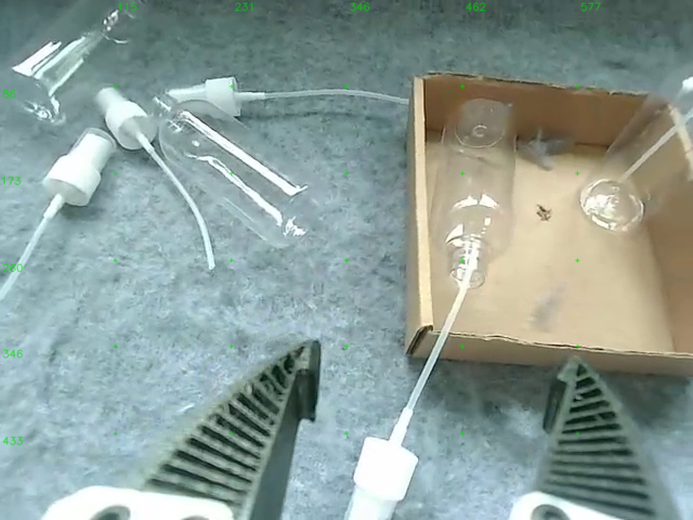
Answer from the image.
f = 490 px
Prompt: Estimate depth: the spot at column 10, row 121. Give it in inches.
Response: 11.6 inches.

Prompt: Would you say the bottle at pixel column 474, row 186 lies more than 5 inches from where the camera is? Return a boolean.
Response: True

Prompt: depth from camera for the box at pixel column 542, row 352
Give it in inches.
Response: 9.1 inches.

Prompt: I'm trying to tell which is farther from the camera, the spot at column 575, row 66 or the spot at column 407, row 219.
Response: The spot at column 575, row 66.

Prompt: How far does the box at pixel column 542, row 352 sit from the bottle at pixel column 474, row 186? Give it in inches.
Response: 4.2 inches.

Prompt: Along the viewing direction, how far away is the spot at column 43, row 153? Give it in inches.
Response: 11.2 inches.

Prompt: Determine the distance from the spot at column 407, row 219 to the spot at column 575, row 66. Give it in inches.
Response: 7.4 inches.

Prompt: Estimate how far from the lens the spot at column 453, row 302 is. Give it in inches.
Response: 10.2 inches.

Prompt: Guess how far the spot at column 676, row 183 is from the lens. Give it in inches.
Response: 10.5 inches.

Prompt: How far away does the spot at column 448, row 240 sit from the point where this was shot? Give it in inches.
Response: 10.9 inches.

